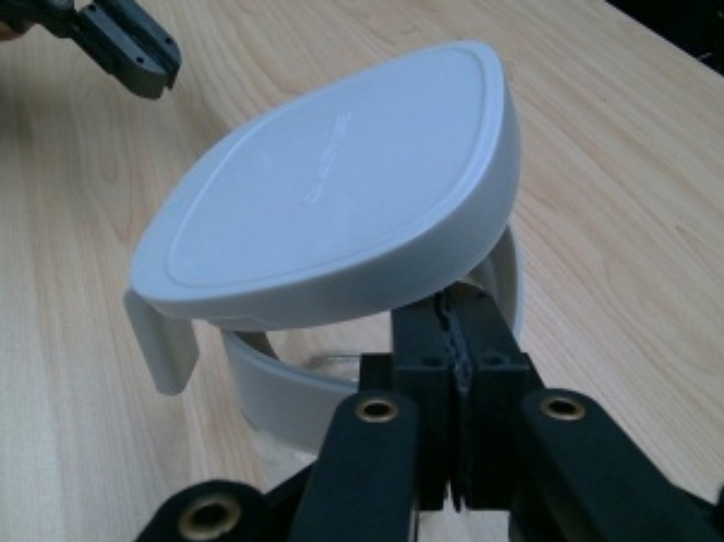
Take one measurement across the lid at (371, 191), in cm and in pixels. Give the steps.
Physical size ≈ 8.2 cm
Edges: (133, 281), (517, 137)
Size in the image = √((517 − 133)² + (281 − 137)²) = 410 px
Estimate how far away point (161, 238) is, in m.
0.124
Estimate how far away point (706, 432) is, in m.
0.228
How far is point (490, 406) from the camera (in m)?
0.075
